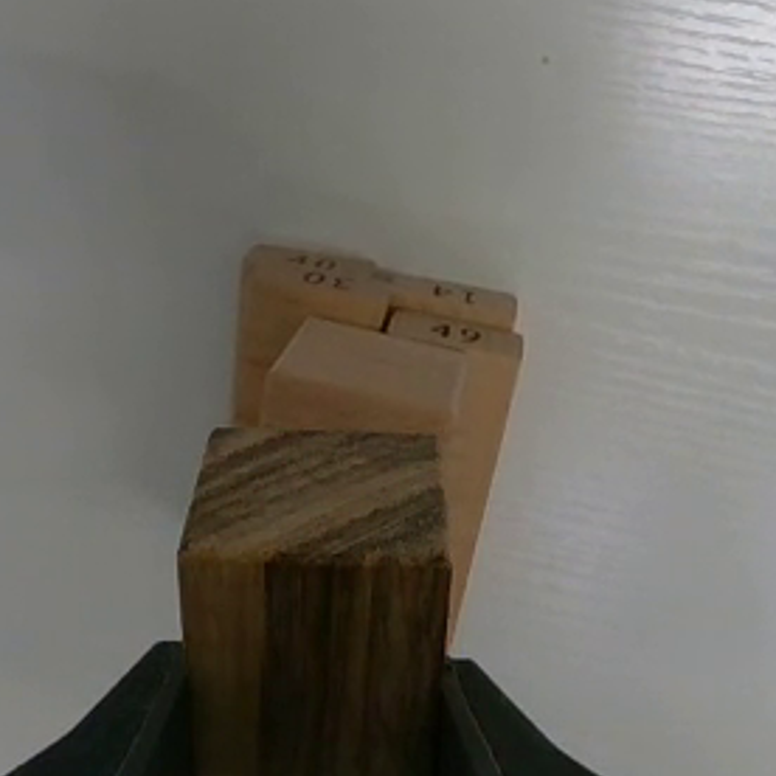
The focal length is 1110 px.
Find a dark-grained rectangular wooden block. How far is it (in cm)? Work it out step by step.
Position in the image: (313, 558)
Opposite edges: (189, 671), (436, 677)
Apparent size = √((436 - 189)² + (677 - 671)²) = 247 px
True size ≈ 2.8 cm
Distance from the camera = focal length · true size / apparent size = 1110 · 2.8 / 247 = 12.6 cm
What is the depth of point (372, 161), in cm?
21.1
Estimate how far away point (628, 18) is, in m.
0.192
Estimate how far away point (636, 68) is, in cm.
19.5
